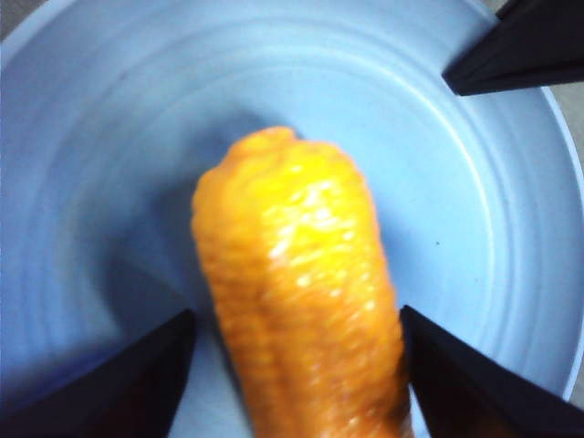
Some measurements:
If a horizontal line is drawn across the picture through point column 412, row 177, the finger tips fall below it.
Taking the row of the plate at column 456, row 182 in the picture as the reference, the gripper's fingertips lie below it.
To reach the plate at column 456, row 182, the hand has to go right.
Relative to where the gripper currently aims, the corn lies 0.2 cm to the left and 2.1 cm up.
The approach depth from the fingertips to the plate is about 4.7 cm.
